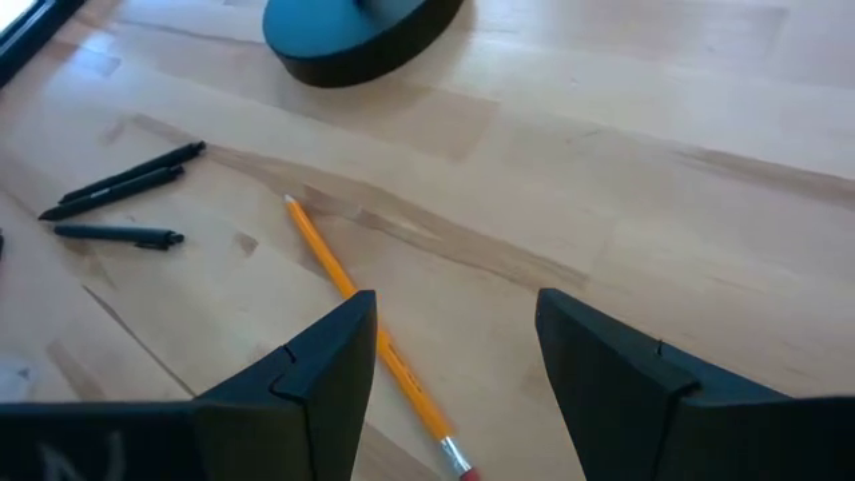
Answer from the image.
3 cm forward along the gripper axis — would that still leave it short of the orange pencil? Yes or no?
Yes.
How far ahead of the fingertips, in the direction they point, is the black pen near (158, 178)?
About 21.6 cm.
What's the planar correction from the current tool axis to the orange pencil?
Left 1.1 cm, down 7.4 cm.
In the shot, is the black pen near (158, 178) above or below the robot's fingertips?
Above.
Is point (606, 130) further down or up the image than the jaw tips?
Up.
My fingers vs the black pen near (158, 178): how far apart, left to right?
Left 20.8 cm.
